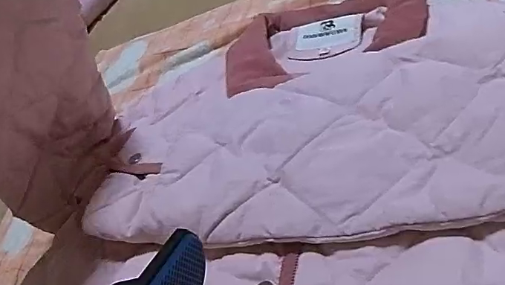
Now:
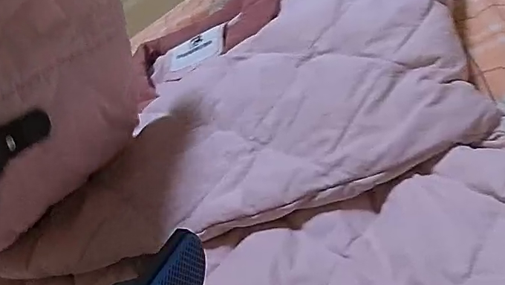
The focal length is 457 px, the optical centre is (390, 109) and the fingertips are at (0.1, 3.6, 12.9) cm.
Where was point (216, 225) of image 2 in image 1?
[398, 226]
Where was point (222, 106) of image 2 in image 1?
[393, 105]
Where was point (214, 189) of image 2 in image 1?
[392, 189]
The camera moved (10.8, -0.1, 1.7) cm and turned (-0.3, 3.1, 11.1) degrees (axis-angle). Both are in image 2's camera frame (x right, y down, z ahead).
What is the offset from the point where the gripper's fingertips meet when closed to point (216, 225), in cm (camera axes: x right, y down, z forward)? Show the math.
In image 1: (398, 226)
Lens distortion: too large to triangulate
Depth ≈ 25.6 cm
Right of the camera ≈ -10.5 cm
Down from the camera ≈ 7.0 cm
Offset = (right, down, depth) - fingertips = (-10.5, 7.0, 25.6) - (0.1, 3.6, 12.9) = (-10.6, 3.4, 12.7) cm
Between the fingers? no
